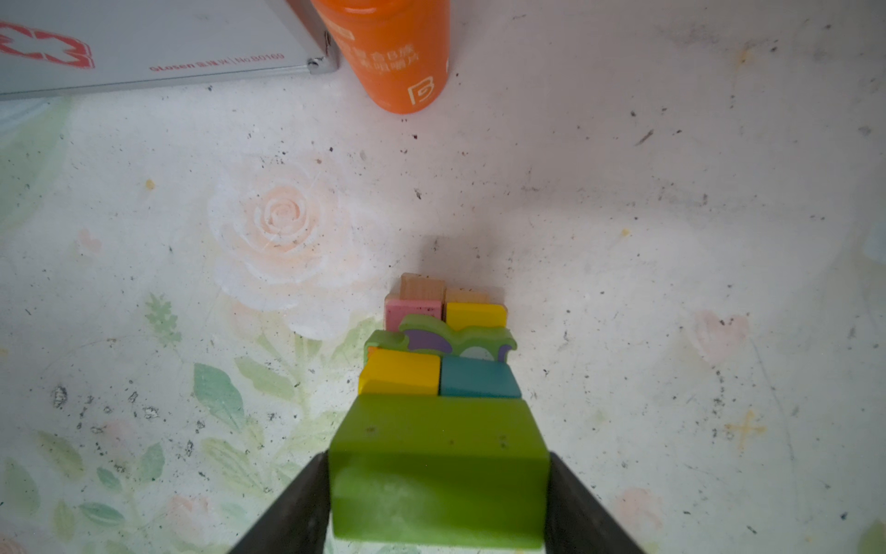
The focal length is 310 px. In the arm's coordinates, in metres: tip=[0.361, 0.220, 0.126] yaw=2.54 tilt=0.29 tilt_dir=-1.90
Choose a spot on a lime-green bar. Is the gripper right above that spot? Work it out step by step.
Lime-green bar: pixel (439, 460)
Where the gripper would land: (430, 470)
Offset right in the image ~ 0.003 m
Offset up in the image ~ 0.009 m
Image right, in the arm's axes = (cos(yaw), sin(yaw)) = (cos(2.54), sin(2.54)) = (-0.824, 0.566)
Image up, in the arm's axes = (-sin(yaw), cos(yaw)) = (-0.566, -0.824)
Move = offset right * image right + offset up * image up = 0.003 * (-0.824, 0.566) + 0.009 * (-0.566, -0.824) = (-0.008, -0.006) m
New position = tip + move = (0.361, 0.220) + (-0.008, -0.006) = (0.353, 0.214) m
Length of the move = sqrt((-0.008)**2 + (-0.006)**2) = 0.010 m
Lined up (within 0.02 m)? 0.010 < 0.02, so yes
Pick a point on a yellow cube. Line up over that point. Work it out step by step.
Yellow cube: pixel (400, 376)
Where the gripper would land: (430, 470)
Offset right in the image ~ -0.012 m
Offset up in the image ~ 0.016 m
Image right, in the arm's axes = (cos(yaw), sin(yaw)) = (cos(2.54), sin(2.54)) = (-0.824, 0.566)
Image up, in the arm's axes = (-sin(yaw), cos(yaw)) = (-0.566, -0.824)
Move = offset right * image right + offset up * image up = -0.012 * (-0.824, 0.566) + 0.016 * (-0.566, -0.824) = (0.001, -0.020) m
New position = tip + move = (0.361, 0.220) + (0.001, -0.020) = (0.362, 0.200) m
Length of the move = sqrt(0.001**2 + (-0.020)**2) = 0.02002 m
Lined up already (within 0.02 m)? 0.02002 >= 0.02, so no
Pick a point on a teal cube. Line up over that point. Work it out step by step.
Teal cube: pixel (479, 379)
Where the gripper would land: (430, 470)
Offset right in the image ~ 0.018 m
Offset up in the image ~ 0.013 m
Image right, in the arm's axes = (cos(yaw), sin(yaw)) = (cos(2.54), sin(2.54)) = (-0.824, 0.566)
Image up, in the arm's axes = (-sin(yaw), cos(yaw)) = (-0.566, -0.824)
Move = offset right * image right + offset up * image up = 0.018 * (-0.824, 0.566) + 0.013 * (-0.566, -0.824) = (-0.022, -0.001) m
New position = tip + move = (0.361, 0.220) + (-0.022, -0.001) = (0.339, 0.219) m
Length of the move = sqrt((-0.022)**2 + (-0.001)**2) = 0.022 m
Lined up already (within 0.02 m)? 0.022 >= 0.02, so no
